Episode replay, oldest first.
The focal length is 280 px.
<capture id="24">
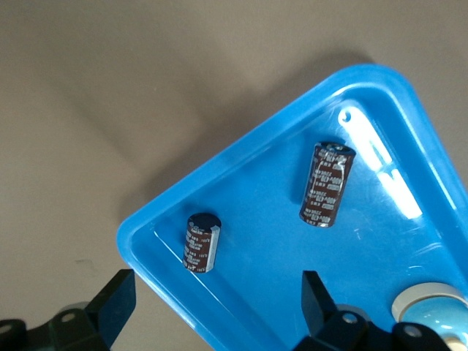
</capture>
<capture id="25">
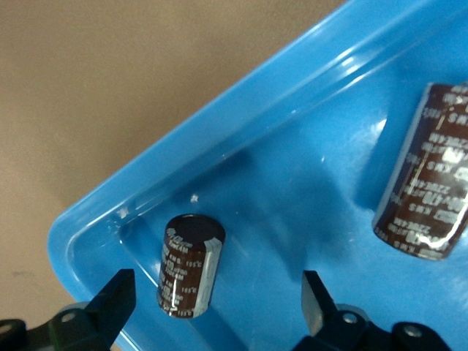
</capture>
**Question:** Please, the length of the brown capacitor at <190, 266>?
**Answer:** 5.3 centimeters

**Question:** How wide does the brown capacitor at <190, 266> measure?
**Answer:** 2.7 centimeters

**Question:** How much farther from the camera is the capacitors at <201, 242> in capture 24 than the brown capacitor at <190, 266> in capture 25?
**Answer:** 10.7 centimeters

